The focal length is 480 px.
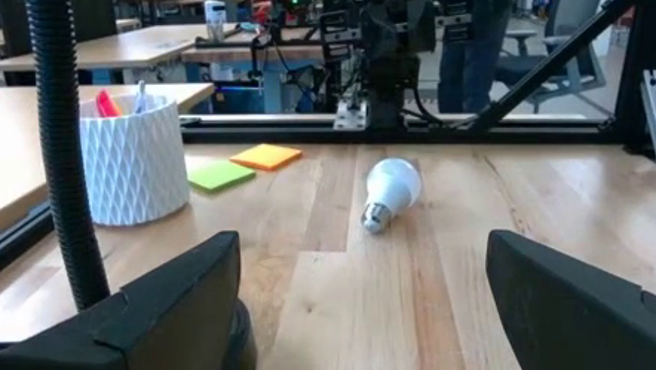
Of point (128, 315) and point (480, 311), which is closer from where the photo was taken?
point (128, 315)

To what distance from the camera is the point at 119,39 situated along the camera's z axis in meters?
2.755

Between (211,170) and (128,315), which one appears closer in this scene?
(128,315)

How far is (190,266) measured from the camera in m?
0.084

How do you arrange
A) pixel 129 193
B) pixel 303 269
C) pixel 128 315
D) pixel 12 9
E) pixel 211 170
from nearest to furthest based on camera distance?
pixel 128 315 < pixel 303 269 < pixel 129 193 < pixel 211 170 < pixel 12 9

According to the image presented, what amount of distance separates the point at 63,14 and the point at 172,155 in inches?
11.21

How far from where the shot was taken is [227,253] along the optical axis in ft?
0.307

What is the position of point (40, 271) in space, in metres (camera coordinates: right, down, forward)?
(-0.265, 0.079, 0.443)

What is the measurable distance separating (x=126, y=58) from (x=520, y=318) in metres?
2.286

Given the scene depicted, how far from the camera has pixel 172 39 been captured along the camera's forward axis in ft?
8.589

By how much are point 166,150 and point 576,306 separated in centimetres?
48.6

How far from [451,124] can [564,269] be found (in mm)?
688

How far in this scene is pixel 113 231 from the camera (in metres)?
0.509

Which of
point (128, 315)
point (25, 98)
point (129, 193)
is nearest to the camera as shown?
point (128, 315)

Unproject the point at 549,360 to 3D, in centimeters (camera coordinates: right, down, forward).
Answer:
(3.9, 3.0, 8.4)

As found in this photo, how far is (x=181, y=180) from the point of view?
21.44 inches

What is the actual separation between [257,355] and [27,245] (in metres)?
0.302

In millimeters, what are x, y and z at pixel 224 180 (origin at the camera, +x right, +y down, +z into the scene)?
(-133, -6, 621)

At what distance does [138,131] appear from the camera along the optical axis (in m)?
0.478

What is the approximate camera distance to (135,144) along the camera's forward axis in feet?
1.581

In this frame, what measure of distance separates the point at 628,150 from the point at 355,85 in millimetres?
407

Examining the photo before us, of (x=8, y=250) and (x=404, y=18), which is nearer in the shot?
(x=8, y=250)

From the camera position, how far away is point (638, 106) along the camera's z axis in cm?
68.4
